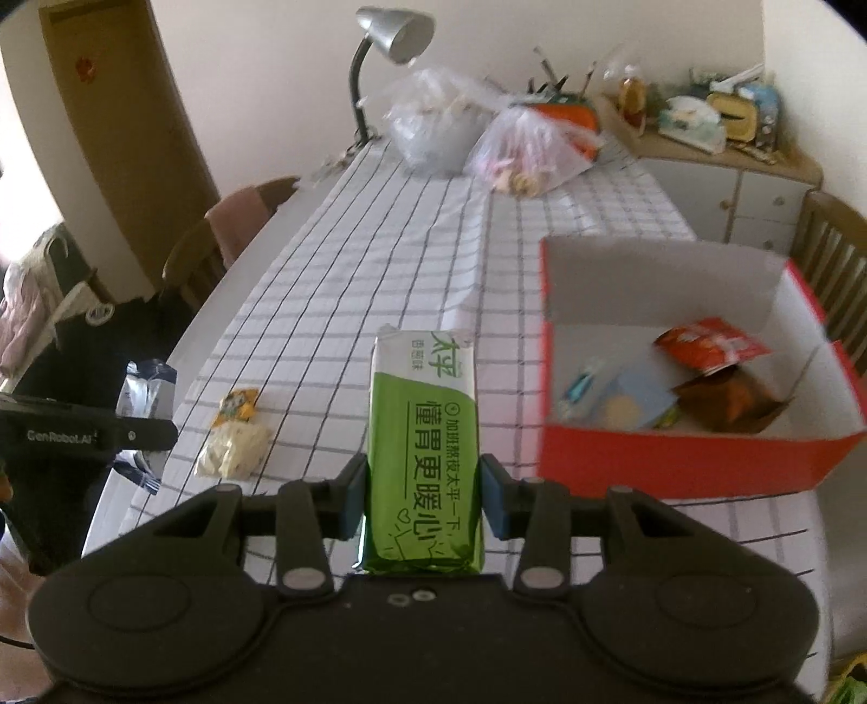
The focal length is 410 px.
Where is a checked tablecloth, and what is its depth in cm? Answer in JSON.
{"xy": [347, 282], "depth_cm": 54.0}
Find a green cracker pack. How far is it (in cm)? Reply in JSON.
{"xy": [424, 449], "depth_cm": 12.3}
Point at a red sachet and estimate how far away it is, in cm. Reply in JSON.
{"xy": [710, 344], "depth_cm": 28.9}
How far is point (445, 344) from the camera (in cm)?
14.3
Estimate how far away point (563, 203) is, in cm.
59.6
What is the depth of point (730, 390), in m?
0.25
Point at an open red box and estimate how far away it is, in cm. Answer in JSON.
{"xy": [699, 471], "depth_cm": 22.2}
